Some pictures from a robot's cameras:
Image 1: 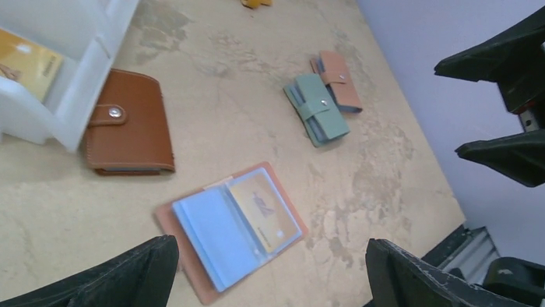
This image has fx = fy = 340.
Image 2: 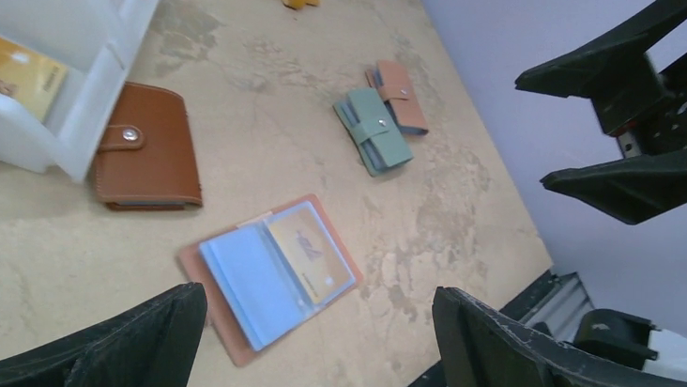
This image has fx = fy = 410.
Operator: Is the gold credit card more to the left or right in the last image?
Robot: left
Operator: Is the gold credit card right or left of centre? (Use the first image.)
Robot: left
